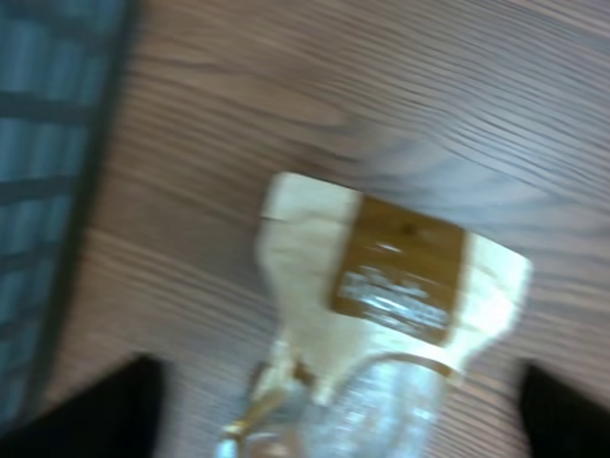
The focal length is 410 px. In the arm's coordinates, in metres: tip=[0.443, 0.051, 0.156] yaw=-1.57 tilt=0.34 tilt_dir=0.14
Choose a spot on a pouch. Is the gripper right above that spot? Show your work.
Pouch: pixel (393, 274)
Going straight down, the gripper lands at: (346, 269)
Gap right in the image ≈ 0.024 m
Gap up in the image ≈ -0.003 m
Image right, in the arm's axes = (cos(yaw), sin(yaw)) = (cos(-1.57), sin(-1.57)) = (0.001, -1.000)
Image up, in the arm's axes = (-sin(yaw), cos(yaw)) = (1.000, 0.001)
Move = gap right × image right + gap up × image up = 0.024 × (0.001, -1.000) + (-0.003) × (1.000, 0.001) = (-0.003, -0.024) m
New position = tip + move = (0.443, 0.051) + (-0.003, -0.024) = (0.440, 0.027) m
Length of the move = √((-0.003)² + (-0.024)²) = 0.024 m
Lined up (within 0.02 m)? 0.024 ≥ 0.02, so no
